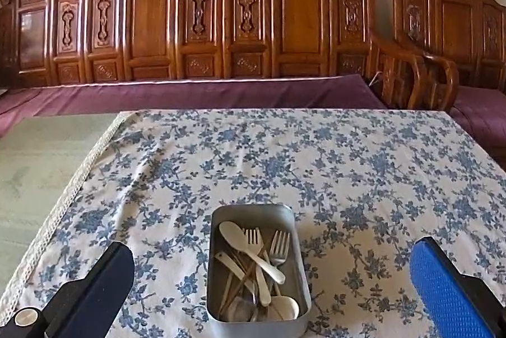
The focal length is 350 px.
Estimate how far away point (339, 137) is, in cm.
83.6
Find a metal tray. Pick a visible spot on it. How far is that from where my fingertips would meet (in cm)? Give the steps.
Where the fingertips would meet: at (272, 236), depth: about 13.1 cm
Metal tray: at (272, 219), depth: about 53.6 cm
Forward = object depth - fingertip depth = 53.6 - 13.1 = 40.5 cm
Right of the fingertips: about -0.1 cm
Down from the fingertips: about 8.0 cm
Total distance = sqrt(forward^2 + right^2 + down^2) = sqrt(40.5^2 + (-0.1)^2 + 8.0^2) = 41.3 cm
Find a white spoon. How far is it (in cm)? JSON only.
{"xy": [231, 231], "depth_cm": 51.6}
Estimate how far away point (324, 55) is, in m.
1.549
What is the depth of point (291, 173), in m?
0.696
